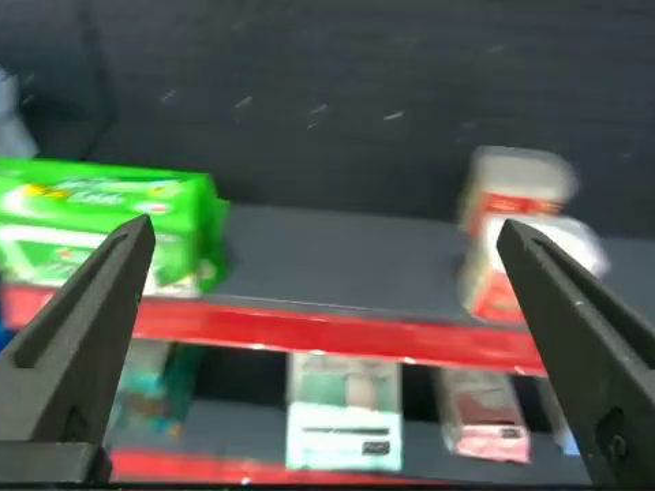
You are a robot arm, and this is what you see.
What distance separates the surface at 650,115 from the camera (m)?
About 0.590m.
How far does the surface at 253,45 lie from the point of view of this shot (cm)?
53.3cm or so.
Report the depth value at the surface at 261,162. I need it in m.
Close to 0.545m.
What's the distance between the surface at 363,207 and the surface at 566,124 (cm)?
Roughly 30.1cm in a straight line.
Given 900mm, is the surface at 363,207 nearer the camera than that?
Yes
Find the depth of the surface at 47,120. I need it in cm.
Maybe 56.8cm.
